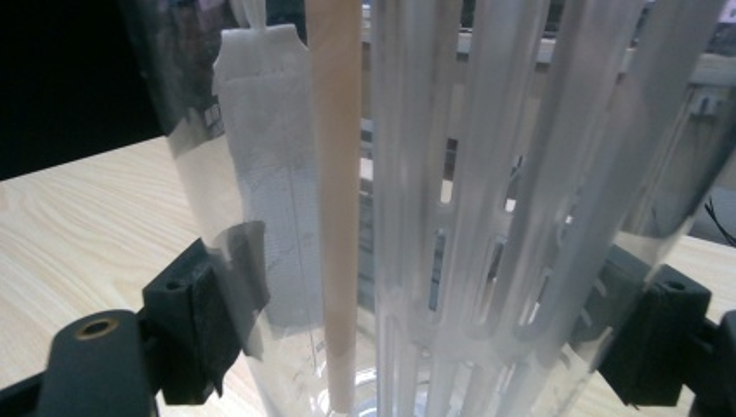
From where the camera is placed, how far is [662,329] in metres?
0.065

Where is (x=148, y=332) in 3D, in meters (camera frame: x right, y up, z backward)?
(-0.039, -0.022, -0.066)

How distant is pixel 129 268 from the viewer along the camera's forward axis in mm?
317

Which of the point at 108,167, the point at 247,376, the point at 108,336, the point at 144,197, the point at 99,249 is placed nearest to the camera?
the point at 108,336

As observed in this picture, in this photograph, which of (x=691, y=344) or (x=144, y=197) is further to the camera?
(x=144, y=197)

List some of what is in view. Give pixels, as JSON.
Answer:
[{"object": "white paper tag", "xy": [262, 174]}]

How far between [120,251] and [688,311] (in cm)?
39.0

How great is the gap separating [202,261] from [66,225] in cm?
39.9

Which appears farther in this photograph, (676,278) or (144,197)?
(144,197)

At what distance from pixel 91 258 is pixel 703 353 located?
0.398 m

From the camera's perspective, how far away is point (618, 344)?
7.3cm

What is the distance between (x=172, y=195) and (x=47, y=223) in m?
0.115

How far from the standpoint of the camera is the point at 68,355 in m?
0.055

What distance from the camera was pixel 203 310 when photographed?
0.069 metres

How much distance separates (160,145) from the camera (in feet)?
1.883

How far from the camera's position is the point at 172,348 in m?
0.067

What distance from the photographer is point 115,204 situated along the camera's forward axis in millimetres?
411

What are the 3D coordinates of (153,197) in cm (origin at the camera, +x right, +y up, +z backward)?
(-24.3, 1.2, -42.6)
